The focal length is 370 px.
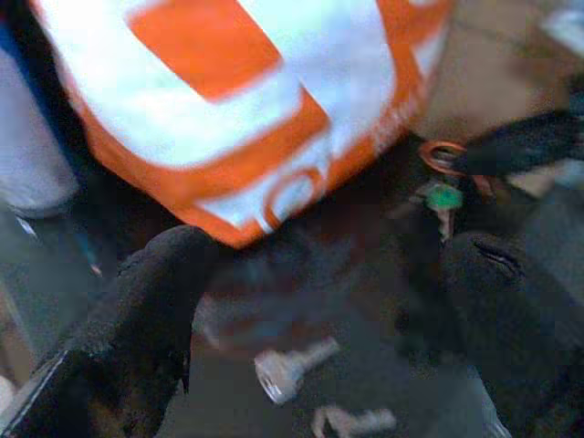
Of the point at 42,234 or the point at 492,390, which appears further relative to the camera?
the point at 42,234

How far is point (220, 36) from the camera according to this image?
7.46 inches

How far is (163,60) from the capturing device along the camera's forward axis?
0.624ft

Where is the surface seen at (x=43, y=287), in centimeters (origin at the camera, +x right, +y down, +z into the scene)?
(-17.4, 4.8, 25.6)

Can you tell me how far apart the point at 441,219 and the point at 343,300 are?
11.6 cm

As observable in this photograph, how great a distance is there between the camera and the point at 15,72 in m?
0.247

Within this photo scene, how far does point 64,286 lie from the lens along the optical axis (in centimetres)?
25.6

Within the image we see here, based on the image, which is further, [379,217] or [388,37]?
[379,217]

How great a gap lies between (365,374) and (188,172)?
16.8cm

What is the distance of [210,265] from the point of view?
0.319 ft

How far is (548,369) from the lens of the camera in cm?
6.1

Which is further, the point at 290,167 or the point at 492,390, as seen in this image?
the point at 290,167

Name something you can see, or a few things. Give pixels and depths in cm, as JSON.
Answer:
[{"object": "green tag", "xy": [444, 195], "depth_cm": 32.3}]

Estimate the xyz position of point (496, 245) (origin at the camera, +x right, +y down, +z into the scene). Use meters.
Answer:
(0.046, 0.006, 0.084)

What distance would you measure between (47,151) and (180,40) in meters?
0.180

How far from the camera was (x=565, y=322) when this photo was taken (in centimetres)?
6.2

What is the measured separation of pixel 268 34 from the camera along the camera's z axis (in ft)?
0.657

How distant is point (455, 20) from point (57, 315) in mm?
393
